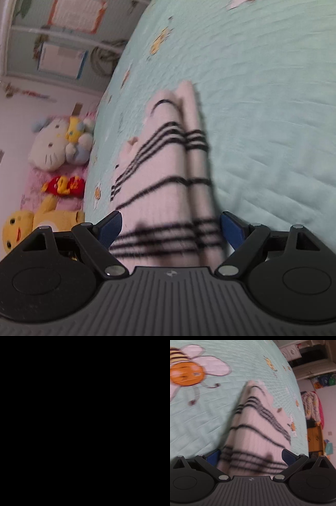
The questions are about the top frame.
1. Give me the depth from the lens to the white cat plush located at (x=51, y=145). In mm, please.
1302 mm
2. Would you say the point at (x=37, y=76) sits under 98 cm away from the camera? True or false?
false
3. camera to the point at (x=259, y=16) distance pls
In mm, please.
136 mm
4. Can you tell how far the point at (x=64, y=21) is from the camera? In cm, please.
146.9 cm
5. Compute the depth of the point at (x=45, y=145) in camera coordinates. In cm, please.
129.4 cm
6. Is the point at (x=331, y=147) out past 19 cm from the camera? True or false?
false
